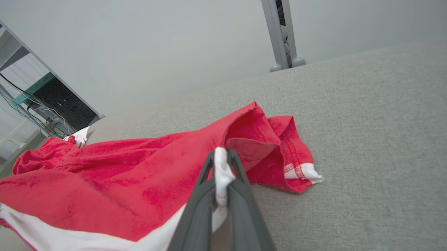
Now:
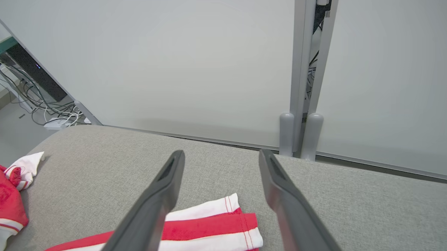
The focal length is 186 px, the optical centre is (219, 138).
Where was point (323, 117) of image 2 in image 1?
[304, 59]
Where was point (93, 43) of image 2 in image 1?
[111, 54]
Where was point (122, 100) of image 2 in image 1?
[139, 102]
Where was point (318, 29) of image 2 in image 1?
out of view
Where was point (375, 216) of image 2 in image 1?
[335, 62]
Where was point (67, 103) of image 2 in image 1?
hidden
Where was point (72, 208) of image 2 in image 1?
[122, 138]
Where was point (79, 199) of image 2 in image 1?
[126, 133]
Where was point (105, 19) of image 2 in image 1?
[119, 29]
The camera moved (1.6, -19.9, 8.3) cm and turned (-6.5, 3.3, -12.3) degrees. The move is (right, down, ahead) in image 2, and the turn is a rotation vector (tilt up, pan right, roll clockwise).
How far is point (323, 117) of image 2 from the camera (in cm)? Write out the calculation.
Match in image 1: (304, 59)
Lens distortion: small
With the camera's turn undone = (304, 59) rotated by (6.5, -3.3, 12.3) degrees = (313, 55)
Disparity in y = 55 - 117 = -62 px
Pixels from centre = 55 - 138 = -83 px
Depth = (focal length * move down - pixels from centre * move ahead) / disparity = (186 * (-19.9) - (-83) * 8.3) / (-62) = (-3701.4 - (-688.9)) / (-62) = -3012.5 / (-62) = 48.6 cm
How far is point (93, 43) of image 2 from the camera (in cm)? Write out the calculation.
Match in image 1: (111, 54)
Lens distortion: small
With the camera's turn undone = (111, 54) rotated by (6.5, -3.3, 12.3) degrees = (113, -2)
Disparity in y = -2 - 43 = -45 px
Pixels from centre = -2 - 138 = -140 px
Depth = (focal length * move down - pixels from centre * move ahead) / disparity = (186 * (-19.9) - (-140) * 8.3) / (-45) = (-3701.4 - (-1162)) / (-45) = -2539.4 / (-45) = 56.4 cm
